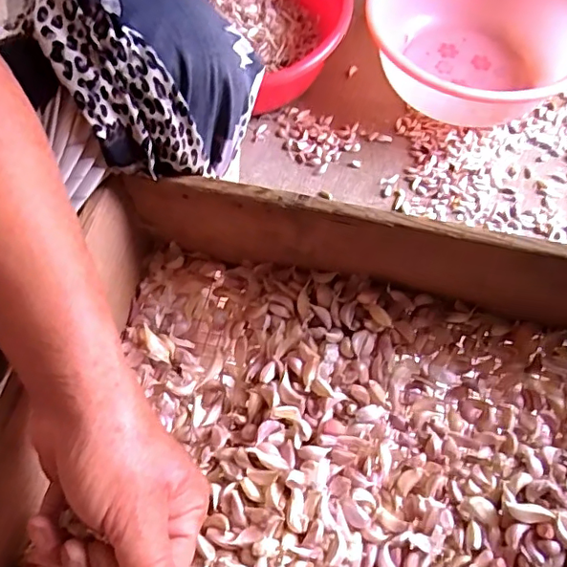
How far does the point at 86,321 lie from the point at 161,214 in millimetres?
145

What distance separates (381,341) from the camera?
0.404 metres

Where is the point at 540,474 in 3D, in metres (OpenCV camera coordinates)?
(0.173, 0.128, 0.367)

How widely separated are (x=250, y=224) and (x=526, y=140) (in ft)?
2.268

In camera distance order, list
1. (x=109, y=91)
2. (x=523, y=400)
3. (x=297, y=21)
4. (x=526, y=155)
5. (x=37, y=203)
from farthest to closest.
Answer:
(x=297, y=21) > (x=526, y=155) > (x=523, y=400) > (x=109, y=91) > (x=37, y=203)

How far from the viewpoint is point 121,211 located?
15.35 inches

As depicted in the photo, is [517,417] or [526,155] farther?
[526,155]

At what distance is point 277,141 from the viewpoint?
91.2 centimetres

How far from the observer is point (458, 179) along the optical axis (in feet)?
2.814

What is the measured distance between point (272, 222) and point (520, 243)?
0.159 metres

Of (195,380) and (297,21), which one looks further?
(297,21)

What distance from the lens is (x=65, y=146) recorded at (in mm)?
327

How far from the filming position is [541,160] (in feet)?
2.906

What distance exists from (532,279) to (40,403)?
0.306m

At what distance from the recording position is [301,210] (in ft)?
1.166

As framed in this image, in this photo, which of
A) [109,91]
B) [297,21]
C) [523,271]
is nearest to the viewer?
[109,91]

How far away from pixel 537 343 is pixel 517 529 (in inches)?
5.22

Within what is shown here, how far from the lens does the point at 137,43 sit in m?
0.315

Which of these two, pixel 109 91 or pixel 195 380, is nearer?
pixel 109 91

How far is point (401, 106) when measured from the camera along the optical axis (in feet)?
3.019

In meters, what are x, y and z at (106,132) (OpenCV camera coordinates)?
(-0.104, -0.089, 0.324)

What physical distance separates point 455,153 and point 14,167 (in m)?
0.728

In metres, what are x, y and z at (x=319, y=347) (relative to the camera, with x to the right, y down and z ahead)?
(0.026, 0.047, 0.399)
